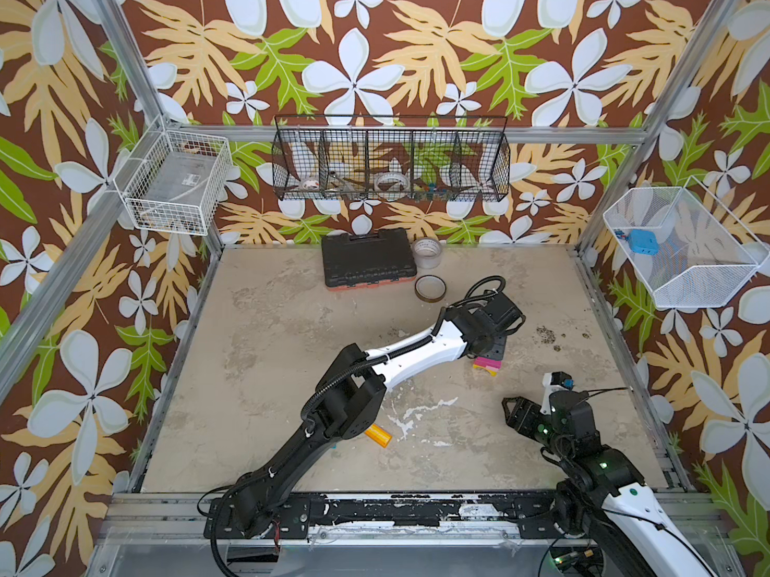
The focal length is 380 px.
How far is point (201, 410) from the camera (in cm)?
89.5
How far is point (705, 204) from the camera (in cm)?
78.8
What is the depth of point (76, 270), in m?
0.647
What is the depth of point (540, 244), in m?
1.271
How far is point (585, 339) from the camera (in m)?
1.025
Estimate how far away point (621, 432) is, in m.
0.865
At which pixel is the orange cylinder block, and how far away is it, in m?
(381, 437), 0.846 m
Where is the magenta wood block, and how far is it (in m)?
(494, 365), 0.914 m
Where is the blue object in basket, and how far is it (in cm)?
(643, 241), 87.3 cm
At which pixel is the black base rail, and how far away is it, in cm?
(458, 515), 76.4 cm
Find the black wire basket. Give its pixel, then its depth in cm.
(387, 157), 98.7 cm
